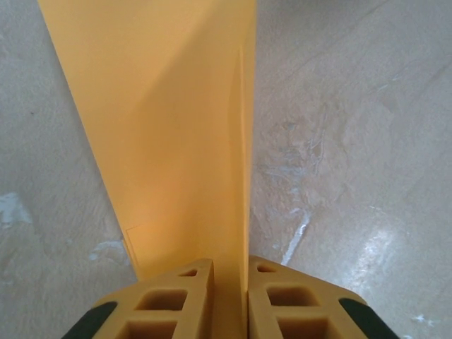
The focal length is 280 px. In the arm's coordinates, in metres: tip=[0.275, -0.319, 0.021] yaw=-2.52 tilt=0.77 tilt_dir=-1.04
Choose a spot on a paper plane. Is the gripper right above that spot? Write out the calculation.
Paper plane: at (176, 127)
Going straight down, the gripper lands at: (224, 267)
Error right in the image ≈ -0.019 m
Error up in the image ≈ 0.052 m
Image right, in the arm's axes = (cos(yaw), sin(yaw)) = (cos(-2.52), sin(-2.52)) = (-0.813, -0.582)
Image up, in the arm's axes = (-sin(yaw), cos(yaw)) = (0.582, -0.813)
Move = error right × image right + error up × image up = -0.019 × (-0.813, -0.582) + 0.052 × (0.582, -0.813) = (0.046, -0.031) m
Target = tip + move = (0.275, -0.319) + (0.046, -0.031) = (0.321, -0.350) m
Distance to move = √(0.046² + (-0.031)²) = 0.055 m
Lined up (within 0.02 m)? 0.055 ≥ 0.02, so no
